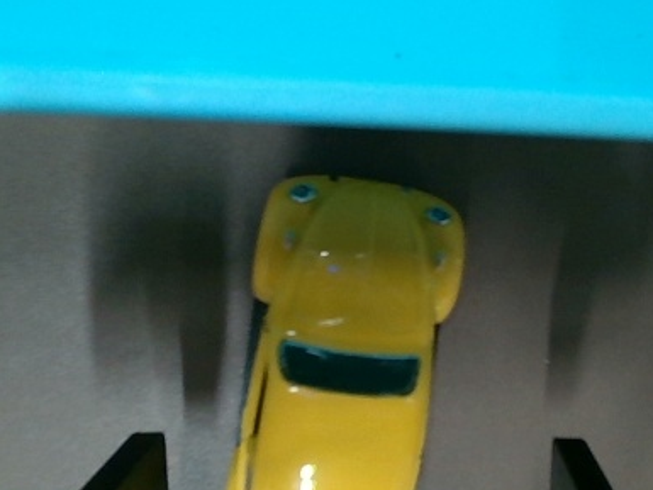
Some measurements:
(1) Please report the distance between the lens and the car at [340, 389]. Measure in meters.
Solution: 0.14 m
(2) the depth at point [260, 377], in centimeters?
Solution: 14 cm
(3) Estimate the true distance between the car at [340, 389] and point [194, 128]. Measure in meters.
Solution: 0.07 m
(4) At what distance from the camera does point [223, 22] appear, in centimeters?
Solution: 16 cm
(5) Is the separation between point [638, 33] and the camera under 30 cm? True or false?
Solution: True
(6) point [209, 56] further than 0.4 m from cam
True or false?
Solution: False
